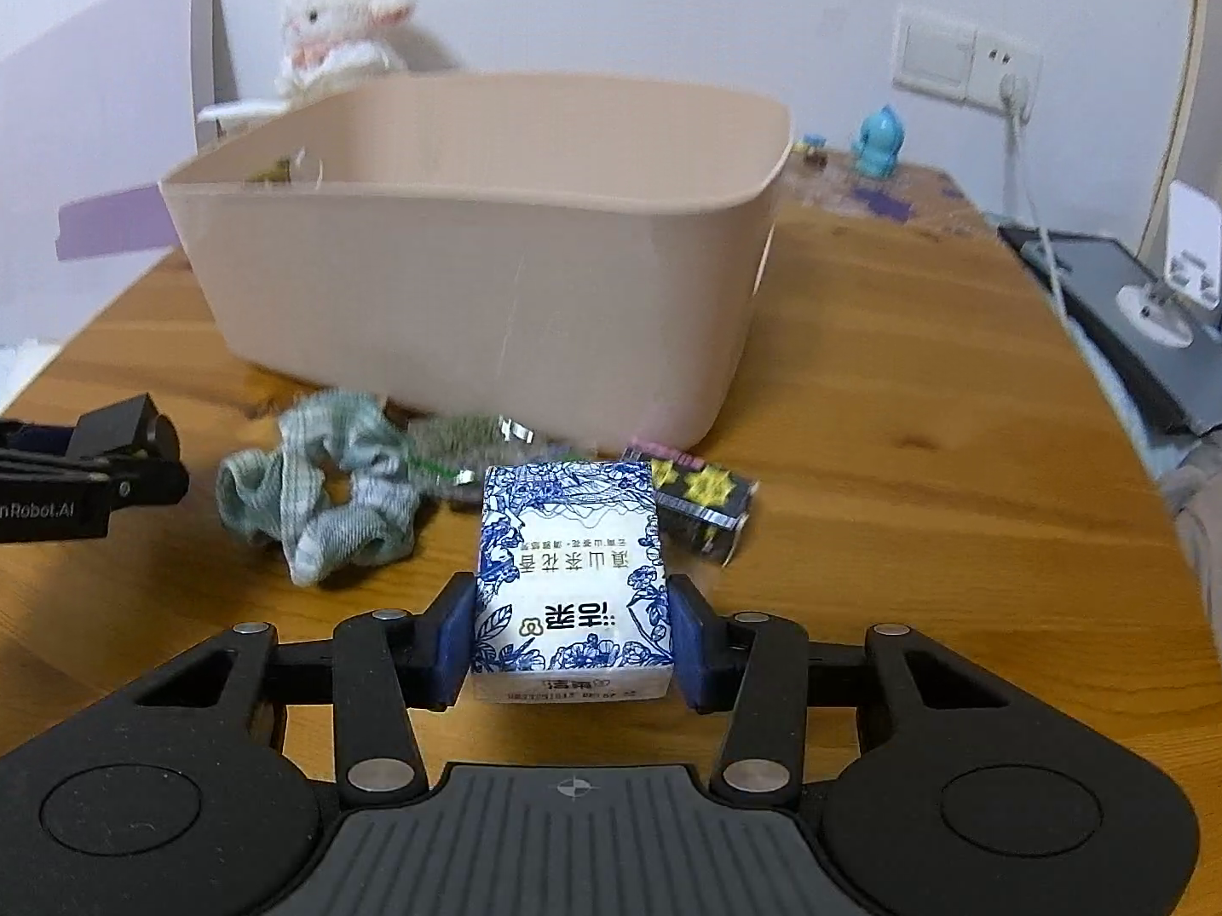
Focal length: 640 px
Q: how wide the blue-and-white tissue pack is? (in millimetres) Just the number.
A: 41
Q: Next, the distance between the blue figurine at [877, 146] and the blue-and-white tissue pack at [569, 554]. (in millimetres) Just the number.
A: 576
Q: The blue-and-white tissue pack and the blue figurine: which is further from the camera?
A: blue figurine
